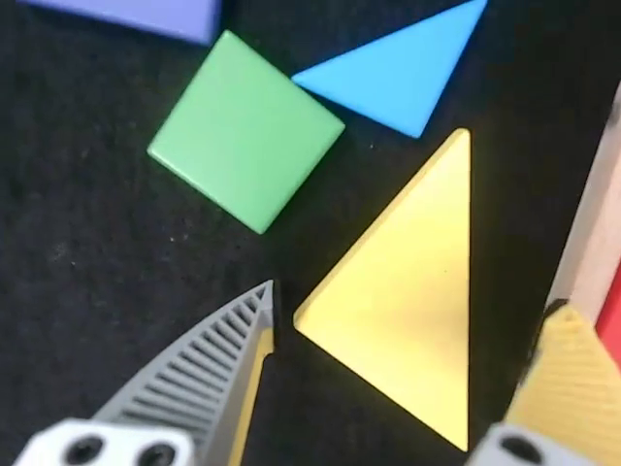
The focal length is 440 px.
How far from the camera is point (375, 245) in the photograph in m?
0.110

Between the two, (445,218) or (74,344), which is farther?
(74,344)

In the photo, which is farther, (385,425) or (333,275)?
(385,425)

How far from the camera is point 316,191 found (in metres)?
0.117

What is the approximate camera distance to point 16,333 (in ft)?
0.425

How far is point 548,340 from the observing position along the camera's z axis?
10.2cm

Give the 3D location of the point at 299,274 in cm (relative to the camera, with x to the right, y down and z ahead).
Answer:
(0.0, 1.3, 12.4)

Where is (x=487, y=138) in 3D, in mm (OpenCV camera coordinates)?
(48, -23, 113)

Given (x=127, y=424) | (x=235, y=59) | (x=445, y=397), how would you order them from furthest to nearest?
1. (x=445, y=397)
2. (x=235, y=59)
3. (x=127, y=424)

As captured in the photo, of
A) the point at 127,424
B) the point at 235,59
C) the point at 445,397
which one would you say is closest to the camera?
the point at 127,424

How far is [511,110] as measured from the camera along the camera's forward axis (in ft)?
0.366

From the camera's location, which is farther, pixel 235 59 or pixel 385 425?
pixel 385 425

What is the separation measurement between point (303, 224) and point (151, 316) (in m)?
0.052

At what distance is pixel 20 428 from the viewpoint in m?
0.139

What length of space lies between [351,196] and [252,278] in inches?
1.41

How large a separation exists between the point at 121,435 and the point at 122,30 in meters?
0.089

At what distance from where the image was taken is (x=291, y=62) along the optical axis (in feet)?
0.355

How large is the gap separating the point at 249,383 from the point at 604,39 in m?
0.118

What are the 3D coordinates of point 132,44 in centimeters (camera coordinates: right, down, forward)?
(-4.0, -4.4, 10.7)

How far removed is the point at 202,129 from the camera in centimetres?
10.4

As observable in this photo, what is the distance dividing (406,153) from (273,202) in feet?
0.120

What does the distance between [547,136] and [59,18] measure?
124 millimetres

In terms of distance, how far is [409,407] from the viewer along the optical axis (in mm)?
122
